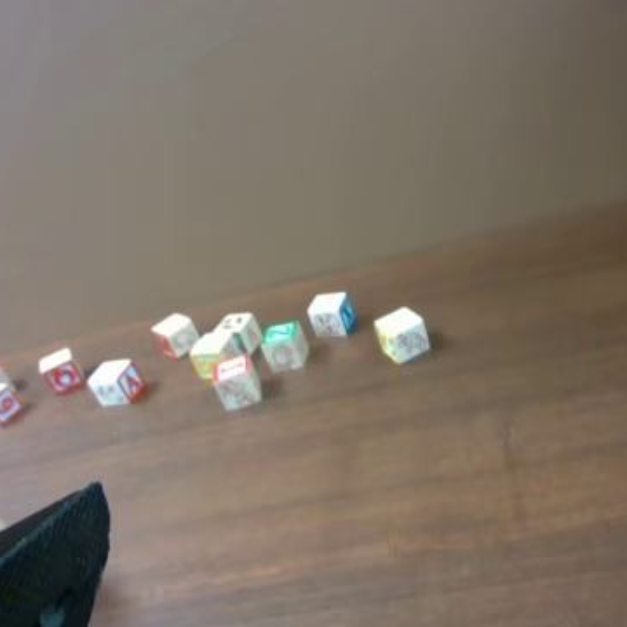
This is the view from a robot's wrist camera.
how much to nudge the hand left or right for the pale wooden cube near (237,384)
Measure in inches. Should be 4.6 in left.
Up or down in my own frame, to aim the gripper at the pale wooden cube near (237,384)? Move down.
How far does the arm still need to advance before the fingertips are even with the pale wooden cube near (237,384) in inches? Estimated 12.3 in.
